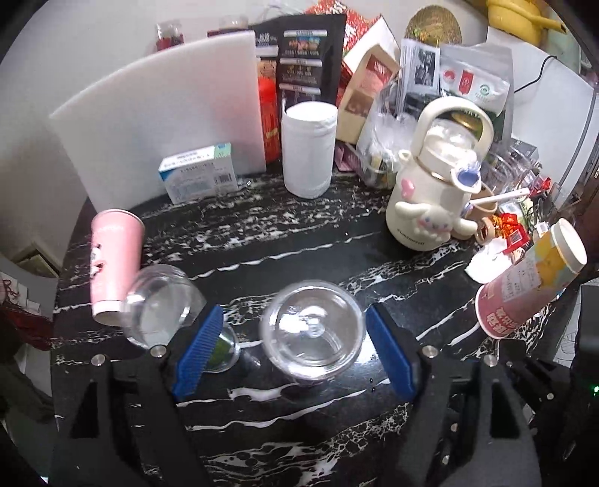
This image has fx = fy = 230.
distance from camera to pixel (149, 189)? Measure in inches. 14.2 inches
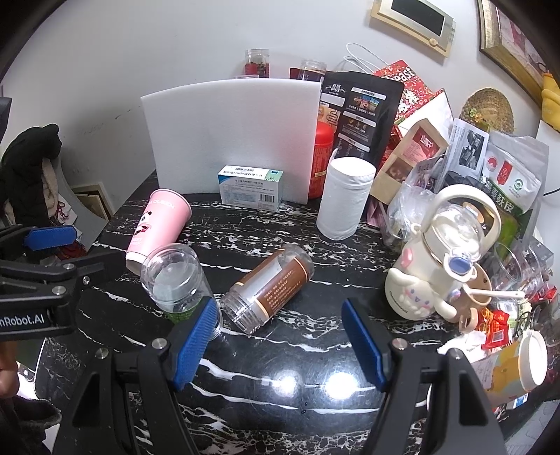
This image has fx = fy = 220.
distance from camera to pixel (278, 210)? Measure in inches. 17.3 inches
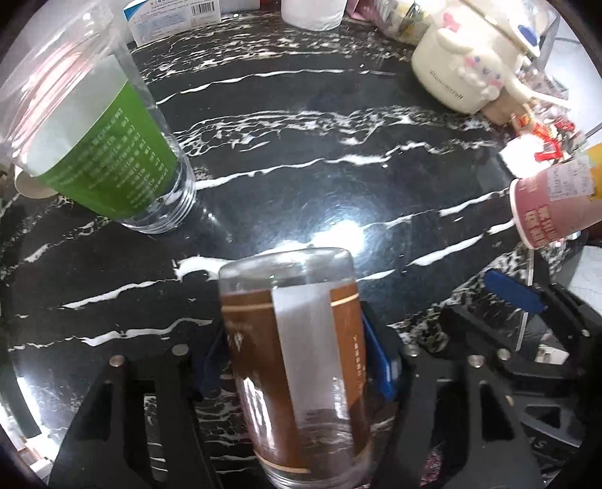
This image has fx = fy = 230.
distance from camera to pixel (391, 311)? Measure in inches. 5.5 inches
